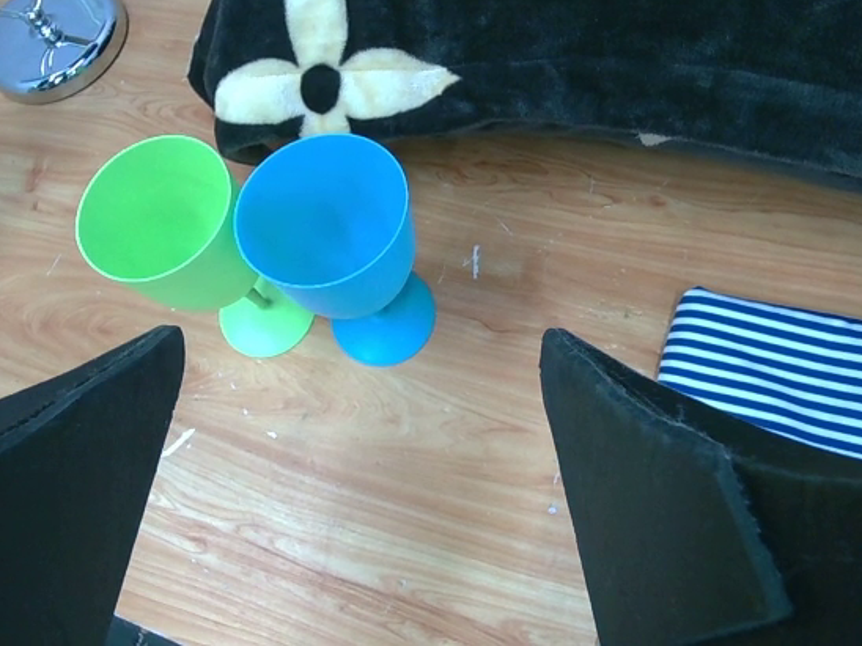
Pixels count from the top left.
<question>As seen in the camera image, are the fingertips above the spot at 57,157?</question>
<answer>nope</answer>
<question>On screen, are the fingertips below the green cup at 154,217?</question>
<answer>yep</answer>
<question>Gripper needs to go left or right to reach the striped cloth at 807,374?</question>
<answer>right</answer>
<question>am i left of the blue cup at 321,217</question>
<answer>nope</answer>
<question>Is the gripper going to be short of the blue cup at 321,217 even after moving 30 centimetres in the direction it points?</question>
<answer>nope</answer>
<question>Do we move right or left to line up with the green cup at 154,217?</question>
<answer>left</answer>
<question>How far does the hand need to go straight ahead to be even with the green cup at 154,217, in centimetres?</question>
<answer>approximately 17.0 centimetres</answer>
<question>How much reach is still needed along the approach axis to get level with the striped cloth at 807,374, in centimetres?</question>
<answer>approximately 10.3 centimetres</answer>
